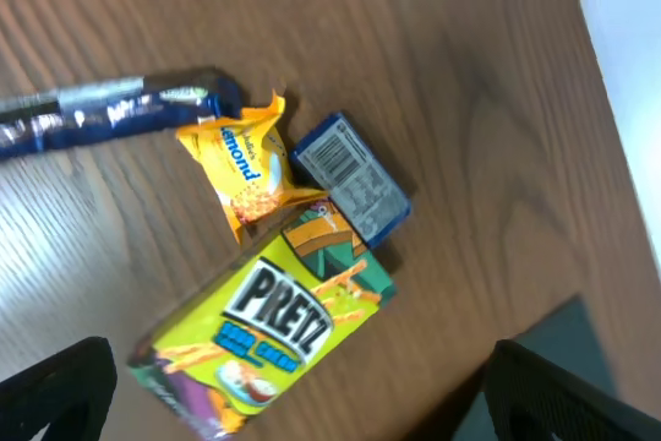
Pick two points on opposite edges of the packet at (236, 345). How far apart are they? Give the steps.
Actual span ≈ 14.6 cm
Opposite edges: (168, 404), (360, 241)
Span in the image = √((360 − 168)² + (404 − 241)²) = 252 px
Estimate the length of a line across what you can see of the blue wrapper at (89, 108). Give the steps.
Actual span ≈ 3.0 cm
Opposite edges: (85, 85), (97, 143)
Span in the image = √((97 − 85)² + (143 − 85)²) = 59 px
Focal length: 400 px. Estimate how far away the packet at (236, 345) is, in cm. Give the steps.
Depth = focal length × actual span / span in the image = 400 × 14.6 / 252 = 23.2 cm
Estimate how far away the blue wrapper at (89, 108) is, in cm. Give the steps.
Depth = focal length × actual span / span in the image = 400 × 3.0 / 59 = 20.3 cm
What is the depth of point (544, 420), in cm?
7.5
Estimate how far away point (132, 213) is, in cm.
23.4
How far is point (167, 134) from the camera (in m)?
0.232
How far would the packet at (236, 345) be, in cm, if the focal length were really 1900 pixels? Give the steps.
Depth = focal length × actual span / span in the image = 1900 × 14.6 / 252 = 110.1 cm
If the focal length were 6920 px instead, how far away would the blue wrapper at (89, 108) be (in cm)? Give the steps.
Depth = focal length × actual span / span in the image = 6920 × 3.0 / 59 = 351.9 cm
